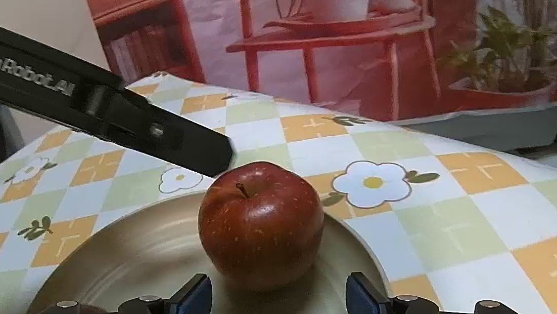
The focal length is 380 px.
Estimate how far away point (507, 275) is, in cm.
17.4
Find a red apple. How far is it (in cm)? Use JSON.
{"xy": [261, 218], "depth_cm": 15.8}
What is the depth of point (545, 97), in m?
0.827
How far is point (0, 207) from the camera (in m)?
0.334
